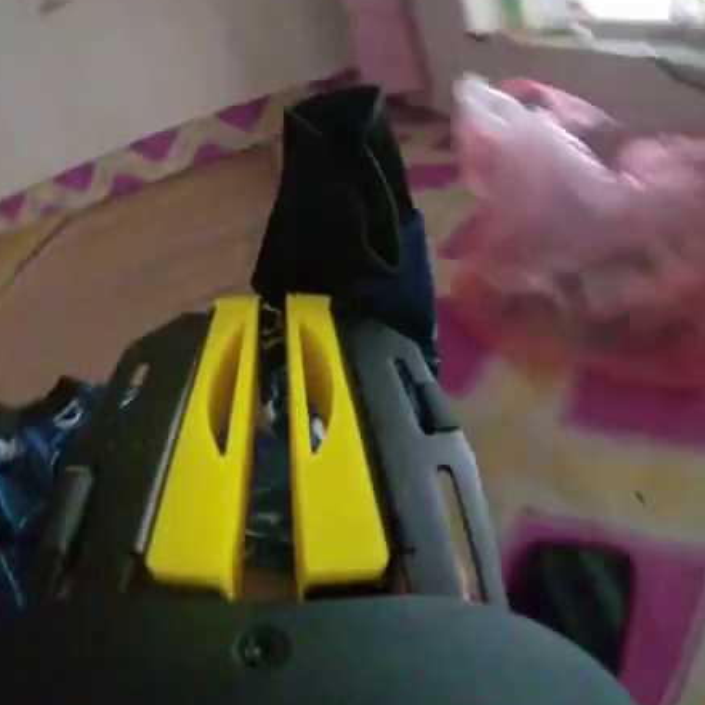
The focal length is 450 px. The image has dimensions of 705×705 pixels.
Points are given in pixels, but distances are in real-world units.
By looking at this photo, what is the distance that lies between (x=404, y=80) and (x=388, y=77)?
69mm

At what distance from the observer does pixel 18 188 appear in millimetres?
1929

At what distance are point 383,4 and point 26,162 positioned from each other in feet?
6.579

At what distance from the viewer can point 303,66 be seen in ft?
6.241

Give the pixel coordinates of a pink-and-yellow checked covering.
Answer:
[688,478]

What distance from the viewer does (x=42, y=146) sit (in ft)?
6.043

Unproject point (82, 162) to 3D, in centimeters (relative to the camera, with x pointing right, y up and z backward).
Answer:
(-140.4, 99.1, -194.4)

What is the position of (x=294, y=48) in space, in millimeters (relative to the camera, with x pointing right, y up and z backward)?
(-231, 1452, -1848)

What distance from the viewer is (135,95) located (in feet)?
5.962

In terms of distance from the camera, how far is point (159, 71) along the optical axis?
177.6 centimetres

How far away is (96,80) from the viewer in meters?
1.727

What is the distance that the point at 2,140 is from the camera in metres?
1.760

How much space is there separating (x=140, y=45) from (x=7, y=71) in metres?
0.770

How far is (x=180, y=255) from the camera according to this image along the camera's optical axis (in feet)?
3.665
